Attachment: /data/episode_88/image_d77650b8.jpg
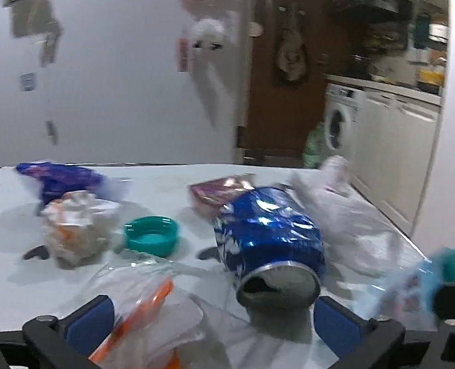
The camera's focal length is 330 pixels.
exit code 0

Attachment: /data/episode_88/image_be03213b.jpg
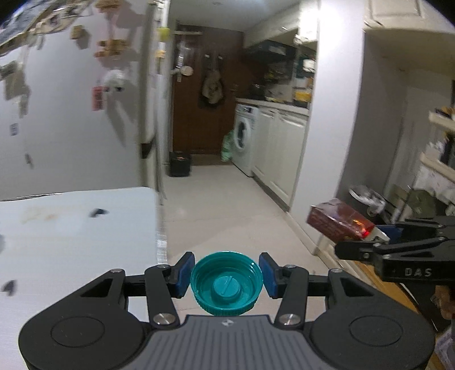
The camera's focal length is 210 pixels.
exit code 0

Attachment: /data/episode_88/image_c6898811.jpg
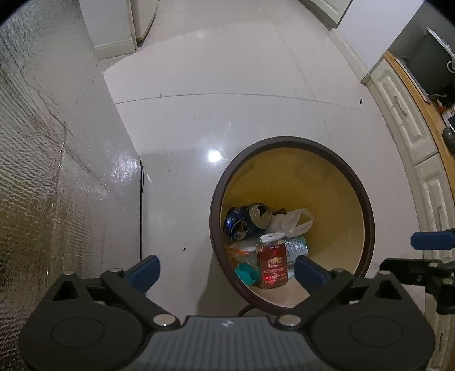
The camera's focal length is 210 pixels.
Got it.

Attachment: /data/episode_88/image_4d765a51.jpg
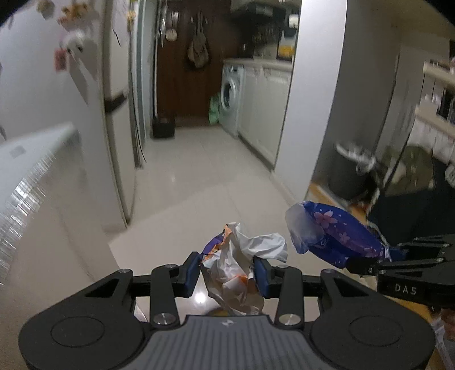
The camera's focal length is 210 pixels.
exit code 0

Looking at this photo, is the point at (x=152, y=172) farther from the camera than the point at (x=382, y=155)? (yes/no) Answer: Yes
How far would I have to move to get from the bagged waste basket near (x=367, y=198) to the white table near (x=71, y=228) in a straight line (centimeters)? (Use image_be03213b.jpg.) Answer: Straight line: 132.0 cm.
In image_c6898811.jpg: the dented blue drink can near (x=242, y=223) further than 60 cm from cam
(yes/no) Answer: No
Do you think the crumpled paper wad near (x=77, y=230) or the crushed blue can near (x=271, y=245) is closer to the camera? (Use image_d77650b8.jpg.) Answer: the crushed blue can
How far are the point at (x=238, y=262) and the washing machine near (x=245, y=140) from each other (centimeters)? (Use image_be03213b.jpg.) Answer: Roughly 245.3 cm in a straight line.
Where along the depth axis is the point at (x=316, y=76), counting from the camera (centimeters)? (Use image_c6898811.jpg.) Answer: That's 72.1 cm.
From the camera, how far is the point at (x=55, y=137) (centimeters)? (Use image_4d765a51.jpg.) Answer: The point at (x=55, y=137) sits about 22.8 cm away.
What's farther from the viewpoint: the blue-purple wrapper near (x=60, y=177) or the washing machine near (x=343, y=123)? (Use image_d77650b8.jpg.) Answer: The washing machine is more distant.
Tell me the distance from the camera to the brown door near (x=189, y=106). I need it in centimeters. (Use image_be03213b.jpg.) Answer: Somewhere near 264.8 cm.
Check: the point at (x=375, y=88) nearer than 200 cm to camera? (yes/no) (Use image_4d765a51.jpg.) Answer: Yes
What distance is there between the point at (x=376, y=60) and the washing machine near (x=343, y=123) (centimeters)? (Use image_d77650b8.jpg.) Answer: They're about 93.4 cm apart.
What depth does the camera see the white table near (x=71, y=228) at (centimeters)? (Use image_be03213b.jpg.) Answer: Roughly 25.6 cm from the viewpoint.
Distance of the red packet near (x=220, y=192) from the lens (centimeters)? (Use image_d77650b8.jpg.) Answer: About 35.8 cm from the camera.
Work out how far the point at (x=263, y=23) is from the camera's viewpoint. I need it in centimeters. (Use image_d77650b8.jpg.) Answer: 285.6 cm.
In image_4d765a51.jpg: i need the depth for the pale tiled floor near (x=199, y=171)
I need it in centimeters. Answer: Roughly 169.0 cm from the viewpoint.
